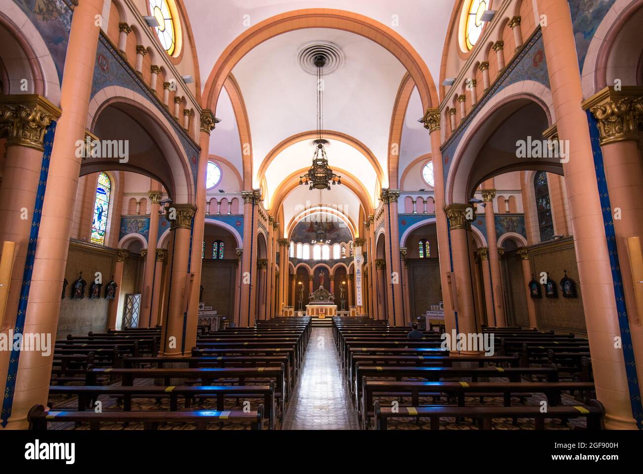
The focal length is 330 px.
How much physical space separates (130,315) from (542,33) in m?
22.4

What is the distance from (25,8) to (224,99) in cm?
1237

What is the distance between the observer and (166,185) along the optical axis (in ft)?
32.3

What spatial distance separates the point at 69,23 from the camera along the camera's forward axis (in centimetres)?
476

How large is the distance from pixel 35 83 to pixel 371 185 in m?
20.9

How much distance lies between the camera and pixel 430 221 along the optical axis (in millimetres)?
19922

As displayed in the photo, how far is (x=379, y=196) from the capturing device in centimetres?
2042

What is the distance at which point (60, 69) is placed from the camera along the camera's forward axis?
454 centimetres

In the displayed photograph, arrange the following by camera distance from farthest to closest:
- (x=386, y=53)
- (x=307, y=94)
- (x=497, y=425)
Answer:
(x=307, y=94) → (x=386, y=53) → (x=497, y=425)

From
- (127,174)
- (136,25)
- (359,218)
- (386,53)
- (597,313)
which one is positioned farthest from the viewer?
(359,218)

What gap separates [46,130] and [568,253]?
18671 millimetres

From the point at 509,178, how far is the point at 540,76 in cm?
1605

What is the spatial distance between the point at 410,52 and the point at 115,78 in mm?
8815

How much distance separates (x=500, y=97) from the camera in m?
6.89

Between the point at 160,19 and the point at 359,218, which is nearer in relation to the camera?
the point at 160,19

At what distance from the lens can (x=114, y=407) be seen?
19.9 ft

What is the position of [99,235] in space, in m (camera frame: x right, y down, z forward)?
(-12.39, -0.11, 18.33)

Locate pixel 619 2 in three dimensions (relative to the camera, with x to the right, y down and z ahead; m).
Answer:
(3.62, -2.85, 3.99)

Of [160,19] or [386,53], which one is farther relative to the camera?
[386,53]

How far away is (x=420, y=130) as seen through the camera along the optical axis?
60.4ft

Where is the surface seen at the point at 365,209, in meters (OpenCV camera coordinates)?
(3.47, -2.17, 25.70)

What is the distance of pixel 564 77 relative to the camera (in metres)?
4.66

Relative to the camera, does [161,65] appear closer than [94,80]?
No
